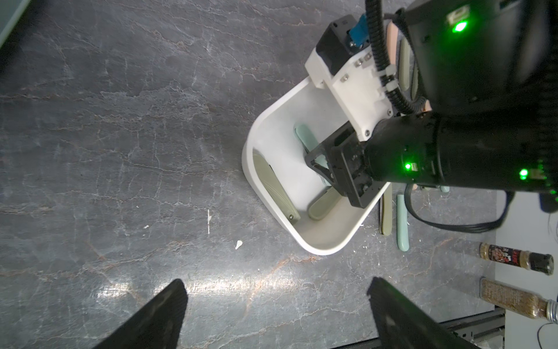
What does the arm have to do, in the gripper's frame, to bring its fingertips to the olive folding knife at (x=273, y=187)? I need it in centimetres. Left 0.3 centimetres, down 2.7 centimetres and forward 13.8 centimetres
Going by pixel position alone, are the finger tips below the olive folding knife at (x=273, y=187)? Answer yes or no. Yes
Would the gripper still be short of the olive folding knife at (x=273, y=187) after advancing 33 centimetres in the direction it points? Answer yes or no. No
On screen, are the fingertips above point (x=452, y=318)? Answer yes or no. Yes
